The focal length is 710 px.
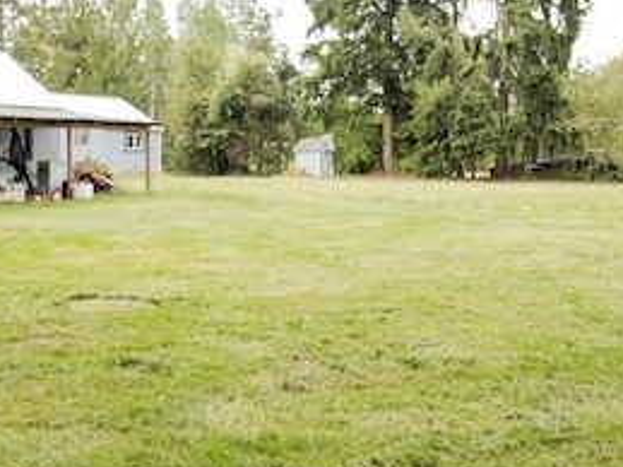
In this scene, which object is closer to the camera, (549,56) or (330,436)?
(330,436)

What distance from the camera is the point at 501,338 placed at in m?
5.24

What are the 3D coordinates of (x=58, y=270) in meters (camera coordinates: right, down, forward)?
(-2.73, 0.39, 7.47)

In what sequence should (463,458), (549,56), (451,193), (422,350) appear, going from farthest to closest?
(549,56), (451,193), (422,350), (463,458)

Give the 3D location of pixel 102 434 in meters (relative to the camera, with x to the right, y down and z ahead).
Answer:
(-1.00, 0.94, 3.38)

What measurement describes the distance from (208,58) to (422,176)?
12.8m

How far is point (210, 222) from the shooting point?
12.3 m

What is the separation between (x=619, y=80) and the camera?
3156 centimetres

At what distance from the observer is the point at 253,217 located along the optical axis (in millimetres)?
13338

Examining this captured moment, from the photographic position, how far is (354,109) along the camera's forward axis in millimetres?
32342

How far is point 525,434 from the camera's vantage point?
3.57 meters

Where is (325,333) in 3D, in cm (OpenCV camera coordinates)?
(9, 71, 527)

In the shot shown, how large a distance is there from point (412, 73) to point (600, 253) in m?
23.2

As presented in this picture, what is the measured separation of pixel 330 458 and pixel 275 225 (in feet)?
29.6

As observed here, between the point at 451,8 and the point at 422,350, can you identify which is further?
the point at 451,8

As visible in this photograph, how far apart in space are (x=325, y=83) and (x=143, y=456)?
1176 inches

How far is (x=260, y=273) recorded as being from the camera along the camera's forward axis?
759 centimetres

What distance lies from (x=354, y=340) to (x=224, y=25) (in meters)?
53.5

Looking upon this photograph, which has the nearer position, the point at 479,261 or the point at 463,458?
the point at 463,458

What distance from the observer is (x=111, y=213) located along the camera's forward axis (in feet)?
44.9

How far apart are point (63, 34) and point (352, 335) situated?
36.0 meters

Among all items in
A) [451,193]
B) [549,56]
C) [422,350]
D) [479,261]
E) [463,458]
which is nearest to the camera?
[463,458]

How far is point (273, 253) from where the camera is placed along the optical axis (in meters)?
8.95
